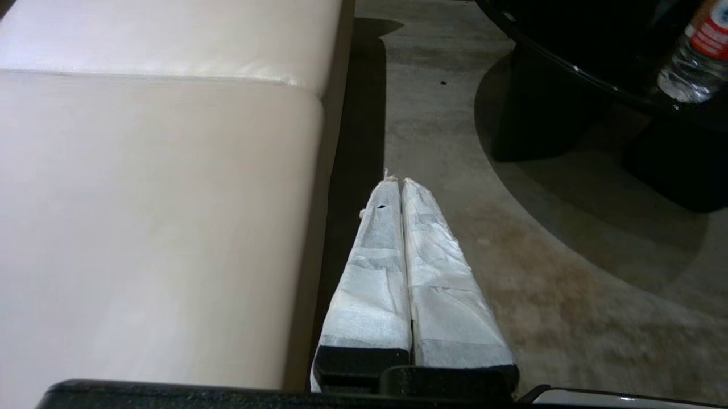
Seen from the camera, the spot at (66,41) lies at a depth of 0.519 metres.
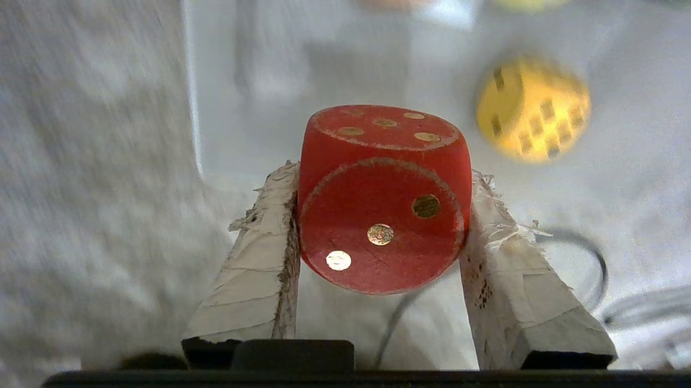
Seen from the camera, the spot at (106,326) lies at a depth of 0.374 metres.
